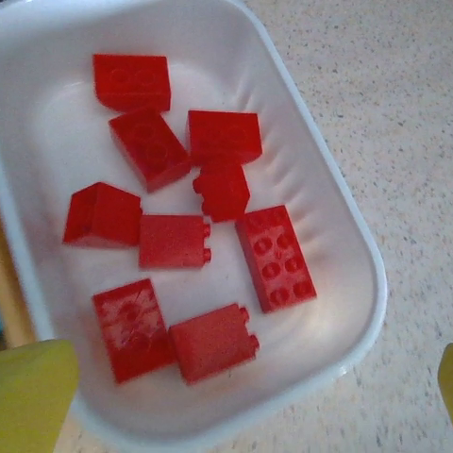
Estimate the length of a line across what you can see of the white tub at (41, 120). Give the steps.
True span ≈ 16.6 cm
Edges: (16, 265), (316, 127)
Apparent span = √((316 - 16)² + (265 - 127)²) = 330 px
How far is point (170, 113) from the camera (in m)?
0.261
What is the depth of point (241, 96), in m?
0.264
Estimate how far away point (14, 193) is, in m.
0.166
